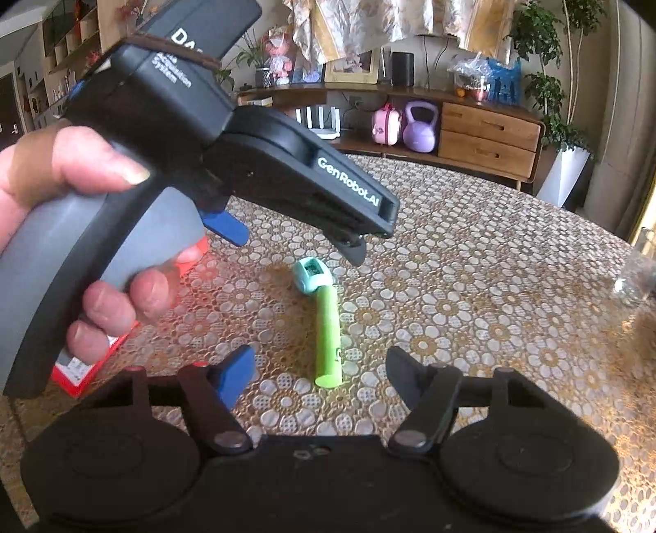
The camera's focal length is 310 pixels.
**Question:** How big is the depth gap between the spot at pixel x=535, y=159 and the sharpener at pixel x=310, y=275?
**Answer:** About 90.8 cm.

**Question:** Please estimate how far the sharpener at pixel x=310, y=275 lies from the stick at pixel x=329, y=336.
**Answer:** About 6.1 cm.

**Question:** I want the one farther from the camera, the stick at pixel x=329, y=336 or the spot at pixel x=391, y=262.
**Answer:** The spot at pixel x=391, y=262.

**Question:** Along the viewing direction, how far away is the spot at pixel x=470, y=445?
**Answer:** About 5.1 cm.

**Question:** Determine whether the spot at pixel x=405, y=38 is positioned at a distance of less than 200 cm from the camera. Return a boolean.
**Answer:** True

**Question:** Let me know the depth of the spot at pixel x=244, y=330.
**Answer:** About 23.0 cm.

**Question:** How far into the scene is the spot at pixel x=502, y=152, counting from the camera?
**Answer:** About 122.2 cm.

